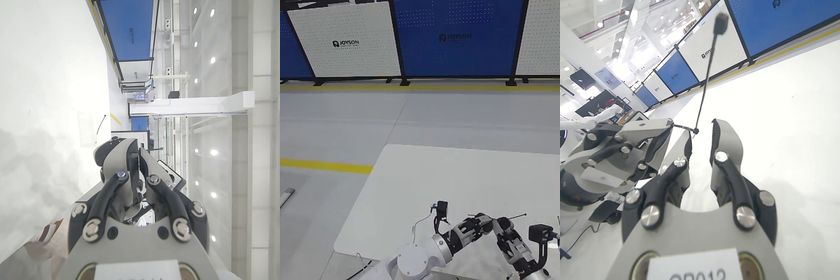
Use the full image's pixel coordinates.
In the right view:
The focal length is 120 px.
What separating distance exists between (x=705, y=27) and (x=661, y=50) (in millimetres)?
3654

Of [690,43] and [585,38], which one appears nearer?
[690,43]

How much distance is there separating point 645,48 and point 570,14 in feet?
6.814

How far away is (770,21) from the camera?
55.02 inches

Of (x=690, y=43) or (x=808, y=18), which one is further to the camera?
(x=690, y=43)

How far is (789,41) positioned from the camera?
1472 mm

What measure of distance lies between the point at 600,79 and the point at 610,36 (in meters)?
2.150

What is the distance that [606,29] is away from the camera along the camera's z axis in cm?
359.0

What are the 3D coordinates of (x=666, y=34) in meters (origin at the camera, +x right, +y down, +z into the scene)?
(-1.293, -4.099, 4.447)

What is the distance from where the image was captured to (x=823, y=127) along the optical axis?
0.179 metres

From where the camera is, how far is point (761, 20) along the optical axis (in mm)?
1429

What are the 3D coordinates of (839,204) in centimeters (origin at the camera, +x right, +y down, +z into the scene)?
(15.1, 6.9, 12.7)

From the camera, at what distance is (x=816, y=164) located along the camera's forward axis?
0.521 feet

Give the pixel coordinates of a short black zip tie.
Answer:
[683,127]

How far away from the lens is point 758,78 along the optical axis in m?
0.396

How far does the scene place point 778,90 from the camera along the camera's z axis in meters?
0.299

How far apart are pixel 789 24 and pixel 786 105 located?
200.6cm
